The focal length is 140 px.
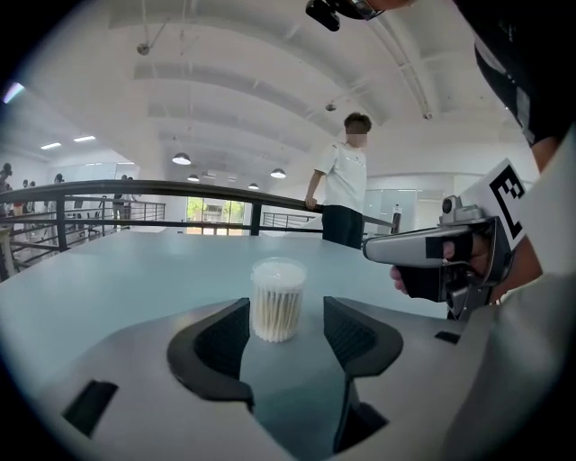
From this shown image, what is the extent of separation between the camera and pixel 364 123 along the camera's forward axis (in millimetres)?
921

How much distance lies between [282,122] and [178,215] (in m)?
6.025

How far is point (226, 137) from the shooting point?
13.051ft

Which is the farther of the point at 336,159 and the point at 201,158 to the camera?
the point at 201,158

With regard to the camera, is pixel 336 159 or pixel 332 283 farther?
pixel 336 159

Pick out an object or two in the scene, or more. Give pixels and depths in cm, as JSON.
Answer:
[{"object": "cotton swab container", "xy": [278, 302], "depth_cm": 13.1}]

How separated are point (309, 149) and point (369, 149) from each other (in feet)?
7.631

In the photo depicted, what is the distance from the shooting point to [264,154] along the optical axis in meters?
5.123

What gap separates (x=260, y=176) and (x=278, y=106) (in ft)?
13.687

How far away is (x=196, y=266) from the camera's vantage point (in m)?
0.309

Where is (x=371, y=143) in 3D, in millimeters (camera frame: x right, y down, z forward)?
(2333, -2442, 3059)

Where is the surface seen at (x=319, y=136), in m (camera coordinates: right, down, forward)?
(1.055, -3.193, 3.985)

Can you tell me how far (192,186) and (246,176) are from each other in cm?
657.4

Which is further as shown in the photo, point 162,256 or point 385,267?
point 385,267

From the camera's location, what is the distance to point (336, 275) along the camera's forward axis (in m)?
0.377

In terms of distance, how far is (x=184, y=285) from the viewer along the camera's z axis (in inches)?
8.60

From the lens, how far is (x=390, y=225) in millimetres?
2360

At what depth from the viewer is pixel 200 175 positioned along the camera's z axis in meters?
5.762
